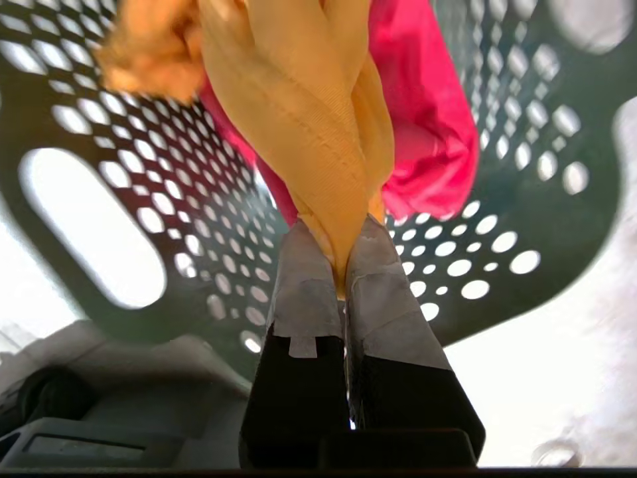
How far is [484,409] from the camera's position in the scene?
753 millimetres

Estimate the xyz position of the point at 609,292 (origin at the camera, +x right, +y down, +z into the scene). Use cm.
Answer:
(44.1, 8.1, 66.9)

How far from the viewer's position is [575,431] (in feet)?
2.570

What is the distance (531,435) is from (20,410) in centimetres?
83.6

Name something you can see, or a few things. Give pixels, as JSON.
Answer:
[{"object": "basket", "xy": [191, 200]}, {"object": "red-pink garment", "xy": [430, 133]}, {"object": "yellow-orange garment", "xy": [304, 119]}]

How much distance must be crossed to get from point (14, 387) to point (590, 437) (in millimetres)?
990

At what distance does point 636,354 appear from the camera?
717 millimetres

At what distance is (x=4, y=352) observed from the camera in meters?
0.642

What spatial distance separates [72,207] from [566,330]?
29.97 inches

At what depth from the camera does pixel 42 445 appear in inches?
18.53

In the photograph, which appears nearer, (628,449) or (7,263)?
(7,263)

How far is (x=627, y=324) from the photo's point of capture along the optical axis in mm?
694

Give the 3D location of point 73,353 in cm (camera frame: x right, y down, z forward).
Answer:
(-38.4, 17.9, 65.1)

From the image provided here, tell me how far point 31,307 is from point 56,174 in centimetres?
21.8

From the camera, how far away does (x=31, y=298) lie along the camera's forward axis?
0.609 meters

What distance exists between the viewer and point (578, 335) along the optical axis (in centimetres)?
70.0
